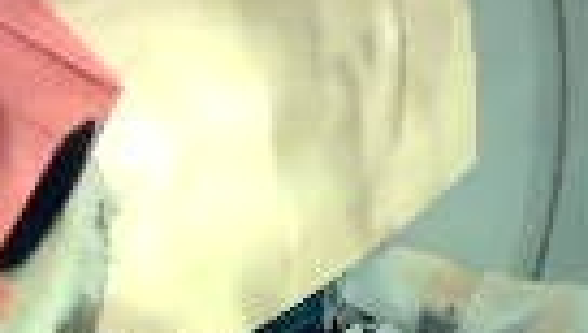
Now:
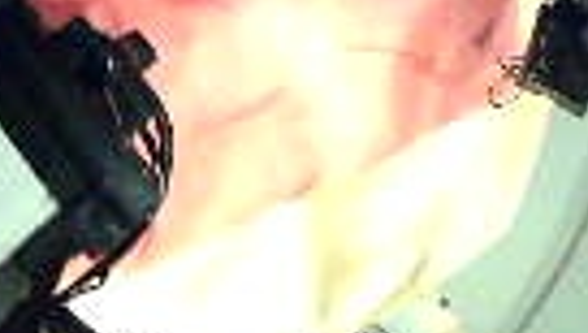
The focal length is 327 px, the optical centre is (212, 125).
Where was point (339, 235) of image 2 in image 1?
[176, 80]
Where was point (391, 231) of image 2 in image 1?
[279, 100]
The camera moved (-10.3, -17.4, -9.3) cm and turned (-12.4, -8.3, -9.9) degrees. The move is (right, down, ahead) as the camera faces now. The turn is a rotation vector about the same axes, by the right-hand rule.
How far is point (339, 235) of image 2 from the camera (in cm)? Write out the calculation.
In image 1: (176, 80)
Lens distortion: too large to triangulate
Estimated depth ≈ 28.3 cm
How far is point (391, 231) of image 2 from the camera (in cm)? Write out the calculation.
In image 1: (279, 100)
Lens distortion: too large to triangulate
Estimated depth ≈ 31.9 cm
